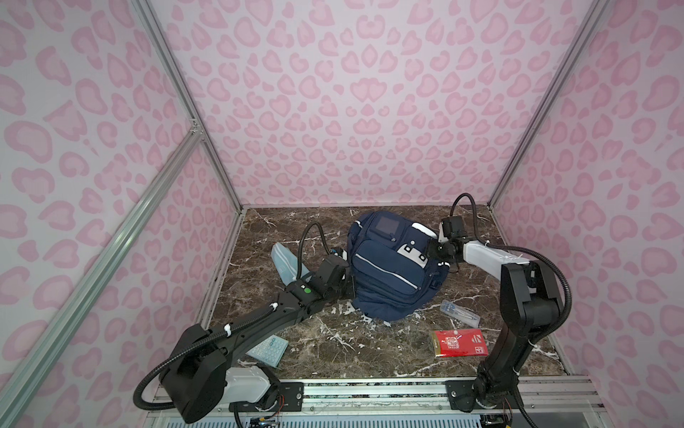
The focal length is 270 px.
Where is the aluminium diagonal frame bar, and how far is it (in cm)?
(194, 133), 91.3 cm
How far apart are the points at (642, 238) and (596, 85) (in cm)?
43.4
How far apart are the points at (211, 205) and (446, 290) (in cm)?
96.4
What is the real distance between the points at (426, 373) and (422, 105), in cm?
86.7
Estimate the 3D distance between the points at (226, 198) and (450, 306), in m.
1.02
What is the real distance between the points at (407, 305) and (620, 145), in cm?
70.6
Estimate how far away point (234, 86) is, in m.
0.87
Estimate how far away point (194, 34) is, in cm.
76.2
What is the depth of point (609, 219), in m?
0.72
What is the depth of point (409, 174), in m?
1.15
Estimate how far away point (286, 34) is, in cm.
77.2
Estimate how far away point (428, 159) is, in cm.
109.3
